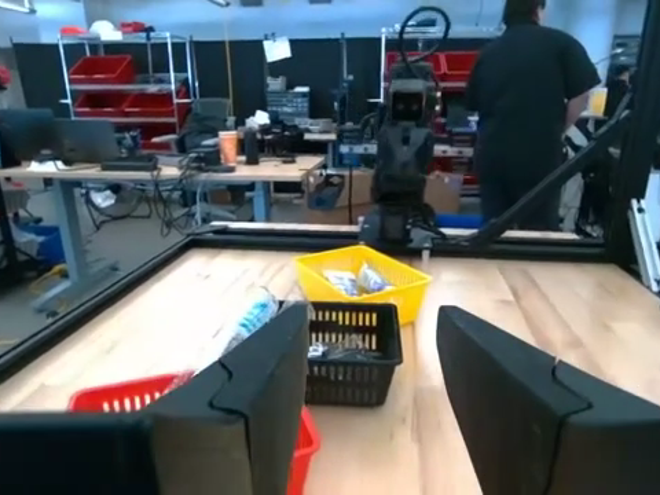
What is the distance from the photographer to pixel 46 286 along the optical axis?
2.66 m

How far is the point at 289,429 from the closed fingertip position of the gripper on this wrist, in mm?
35

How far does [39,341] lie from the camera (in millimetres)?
462

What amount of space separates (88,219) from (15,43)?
2064 mm

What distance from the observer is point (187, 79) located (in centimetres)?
442.4

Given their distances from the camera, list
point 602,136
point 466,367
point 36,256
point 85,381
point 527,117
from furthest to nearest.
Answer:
point 36,256
point 527,117
point 602,136
point 85,381
point 466,367

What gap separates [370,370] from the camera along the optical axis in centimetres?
35.1

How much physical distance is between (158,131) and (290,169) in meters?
2.91

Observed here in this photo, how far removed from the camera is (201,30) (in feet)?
14.09

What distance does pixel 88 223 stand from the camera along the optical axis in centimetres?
376.4

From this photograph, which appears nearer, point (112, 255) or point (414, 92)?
point (414, 92)

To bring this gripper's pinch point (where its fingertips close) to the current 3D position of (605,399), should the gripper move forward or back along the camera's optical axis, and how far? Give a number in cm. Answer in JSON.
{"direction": "back", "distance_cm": 4.9}

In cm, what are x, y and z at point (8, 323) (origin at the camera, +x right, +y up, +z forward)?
(-159.4, -37.9, 220.4)

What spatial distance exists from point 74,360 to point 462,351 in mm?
468

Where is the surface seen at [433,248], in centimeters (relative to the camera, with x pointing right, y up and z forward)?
(17.5, -0.1, 74.8)

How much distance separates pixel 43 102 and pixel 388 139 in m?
5.16

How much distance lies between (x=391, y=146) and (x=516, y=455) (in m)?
0.51

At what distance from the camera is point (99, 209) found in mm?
3985

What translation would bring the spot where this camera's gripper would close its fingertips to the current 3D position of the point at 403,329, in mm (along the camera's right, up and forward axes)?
(73, -74, 399)

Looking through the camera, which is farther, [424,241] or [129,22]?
[129,22]

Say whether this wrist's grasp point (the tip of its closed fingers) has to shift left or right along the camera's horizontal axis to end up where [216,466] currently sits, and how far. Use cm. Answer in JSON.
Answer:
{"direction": "left", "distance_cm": 2.4}

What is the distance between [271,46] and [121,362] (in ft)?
13.43

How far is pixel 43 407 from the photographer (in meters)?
0.38

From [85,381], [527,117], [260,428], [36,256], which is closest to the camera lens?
[260,428]

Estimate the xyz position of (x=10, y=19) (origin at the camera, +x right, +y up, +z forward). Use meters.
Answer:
(-2.977, 2.120, 4.158)

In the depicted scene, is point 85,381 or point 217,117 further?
point 217,117

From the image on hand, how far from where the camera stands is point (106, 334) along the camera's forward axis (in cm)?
49.8
